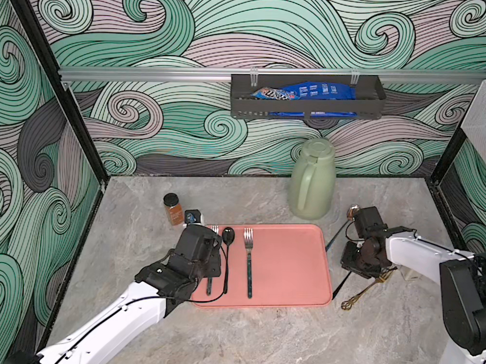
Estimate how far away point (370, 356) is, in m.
0.85
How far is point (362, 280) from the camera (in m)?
0.98
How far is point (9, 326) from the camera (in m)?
0.81
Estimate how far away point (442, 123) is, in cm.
111.9
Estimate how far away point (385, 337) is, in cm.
87.9
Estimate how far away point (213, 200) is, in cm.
117.2
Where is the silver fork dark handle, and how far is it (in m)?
(248, 233), 1.058 m
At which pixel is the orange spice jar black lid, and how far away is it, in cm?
(171, 199), 104.0 cm
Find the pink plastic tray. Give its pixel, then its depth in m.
(281, 265), 0.994 m
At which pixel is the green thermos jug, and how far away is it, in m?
(312, 177), 0.949 m
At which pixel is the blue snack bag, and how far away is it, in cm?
(304, 90), 94.5 cm
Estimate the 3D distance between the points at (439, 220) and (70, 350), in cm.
107.5
